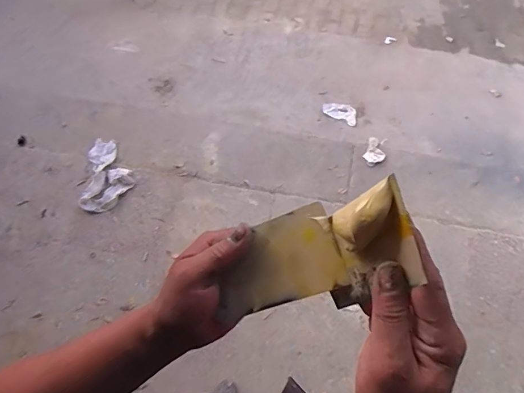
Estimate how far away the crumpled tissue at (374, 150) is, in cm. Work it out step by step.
Opposite edges: (372, 137), (372, 166)
True size ≈ 13.3 cm
Size in pixels = 166 - 137 = 29 px
Focal length ≈ 400 px
Depth = focal length * true size / size in pixels = 400 * 13.3 / 29 = 183.4 cm
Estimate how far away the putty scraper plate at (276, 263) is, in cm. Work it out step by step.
Opposite edges: (219, 306), (343, 259)
True size ≈ 11.9 cm
Size in pixels = sqrt((343 - 219)^2 + (306 - 259)^2) = 133 px
Depth = focal length * true size / size in pixels = 400 * 11.9 / 133 = 35.8 cm
